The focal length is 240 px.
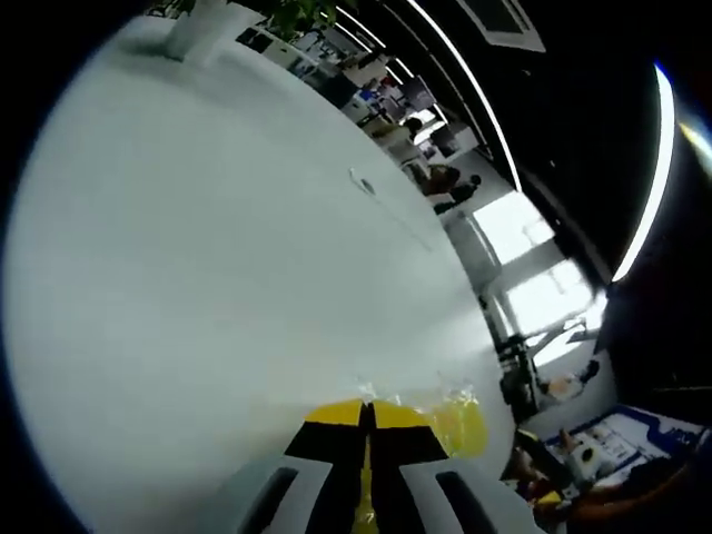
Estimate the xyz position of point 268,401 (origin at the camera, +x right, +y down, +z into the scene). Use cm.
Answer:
(-5.4, 6.0, 11.0)

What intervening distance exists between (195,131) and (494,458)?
0.67 m

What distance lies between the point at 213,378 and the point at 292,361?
0.174ft

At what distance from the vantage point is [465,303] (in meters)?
0.65

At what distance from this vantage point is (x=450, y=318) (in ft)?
1.46

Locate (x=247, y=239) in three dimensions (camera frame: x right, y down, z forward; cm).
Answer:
(-8.6, -3.6, 14.9)

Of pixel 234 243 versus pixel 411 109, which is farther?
pixel 411 109

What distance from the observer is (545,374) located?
128.34 inches

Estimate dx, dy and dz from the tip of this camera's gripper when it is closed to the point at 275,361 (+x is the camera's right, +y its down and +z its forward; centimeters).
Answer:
(-5.2, -0.9, 0.2)

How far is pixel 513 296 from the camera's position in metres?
4.25

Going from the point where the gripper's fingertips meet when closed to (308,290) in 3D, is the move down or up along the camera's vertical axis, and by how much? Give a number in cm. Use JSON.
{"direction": "up", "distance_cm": 5.0}

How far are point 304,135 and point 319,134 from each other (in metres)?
0.08

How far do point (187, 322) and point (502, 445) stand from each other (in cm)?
61.9

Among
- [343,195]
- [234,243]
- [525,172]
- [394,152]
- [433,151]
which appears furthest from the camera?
[525,172]

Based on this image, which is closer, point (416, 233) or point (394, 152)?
point (416, 233)

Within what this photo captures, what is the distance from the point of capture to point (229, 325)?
113 mm

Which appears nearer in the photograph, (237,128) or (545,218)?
(237,128)

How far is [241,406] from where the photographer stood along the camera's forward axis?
0.317 ft

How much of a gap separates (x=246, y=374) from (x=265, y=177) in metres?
0.18

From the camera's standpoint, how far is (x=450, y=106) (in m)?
4.73

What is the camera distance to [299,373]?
0.14m

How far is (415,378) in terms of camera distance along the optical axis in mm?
241

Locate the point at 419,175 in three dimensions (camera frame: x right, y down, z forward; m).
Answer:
(0.766, -1.709, 3.148)

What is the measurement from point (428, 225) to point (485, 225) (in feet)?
16.62

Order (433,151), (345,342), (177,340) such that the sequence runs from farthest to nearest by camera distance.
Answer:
1. (433,151)
2. (345,342)
3. (177,340)

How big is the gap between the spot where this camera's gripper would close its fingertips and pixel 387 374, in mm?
88

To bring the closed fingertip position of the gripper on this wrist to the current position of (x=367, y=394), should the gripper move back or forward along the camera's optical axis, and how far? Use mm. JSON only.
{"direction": "forward", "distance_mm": 49}
